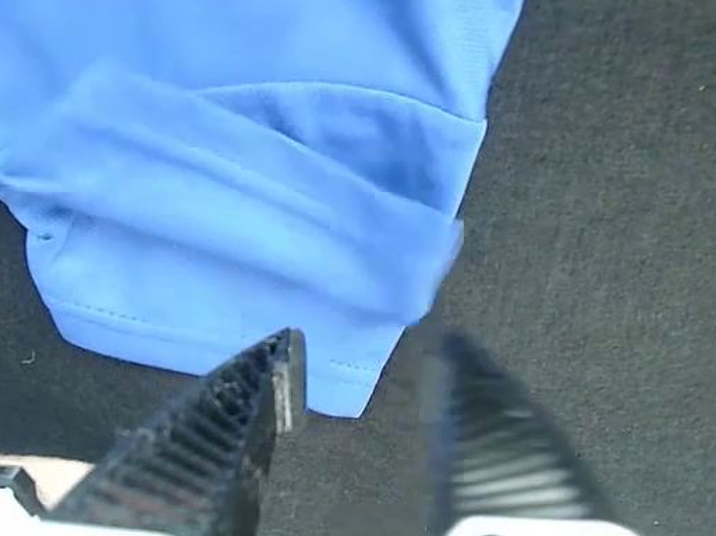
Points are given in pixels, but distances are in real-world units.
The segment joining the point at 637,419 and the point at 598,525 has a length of 16.2 cm.
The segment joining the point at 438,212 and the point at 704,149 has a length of 8.2 cm.
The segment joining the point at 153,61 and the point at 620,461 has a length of 20.5 cm.
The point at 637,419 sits 22.7 cm from the camera.
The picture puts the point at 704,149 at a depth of 18.7 cm.
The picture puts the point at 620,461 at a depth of 23.5 cm.
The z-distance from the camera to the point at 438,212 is 16.9 cm.
